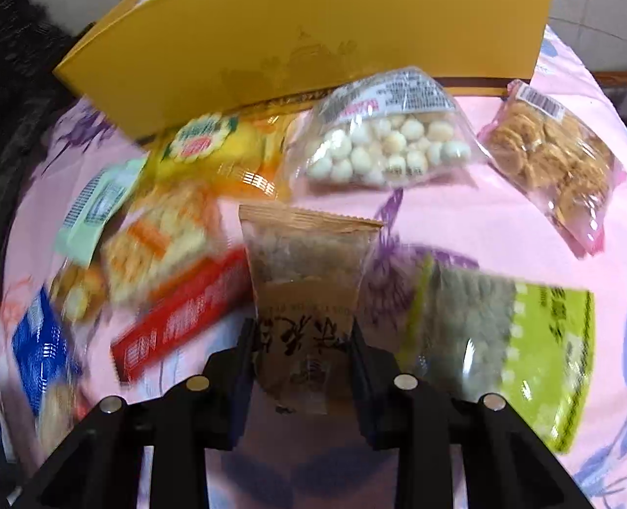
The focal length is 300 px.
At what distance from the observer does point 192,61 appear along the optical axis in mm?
146

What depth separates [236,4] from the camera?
111mm

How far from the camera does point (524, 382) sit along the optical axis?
9.1cm

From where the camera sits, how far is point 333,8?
0.117 metres

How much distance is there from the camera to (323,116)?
0.146 m

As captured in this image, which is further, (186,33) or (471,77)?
(471,77)

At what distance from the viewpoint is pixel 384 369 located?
86mm

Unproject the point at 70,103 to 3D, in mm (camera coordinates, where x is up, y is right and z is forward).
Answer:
(281, -448, 367)

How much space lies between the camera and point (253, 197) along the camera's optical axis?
173mm

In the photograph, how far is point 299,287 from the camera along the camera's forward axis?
10.2 cm

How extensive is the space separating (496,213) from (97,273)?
0.846 feet

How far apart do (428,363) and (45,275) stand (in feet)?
1.152

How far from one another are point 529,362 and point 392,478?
0.080 m

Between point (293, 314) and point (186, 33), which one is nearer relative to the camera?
point (293, 314)

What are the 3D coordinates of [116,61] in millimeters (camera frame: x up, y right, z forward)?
(126, -127, 134)

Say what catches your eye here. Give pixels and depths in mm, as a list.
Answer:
- yellow box [306, 29]: 130 mm
- brown snack packet [306, 293]: 102 mm

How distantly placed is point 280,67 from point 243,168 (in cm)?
6.8

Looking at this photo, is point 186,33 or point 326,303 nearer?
point 326,303
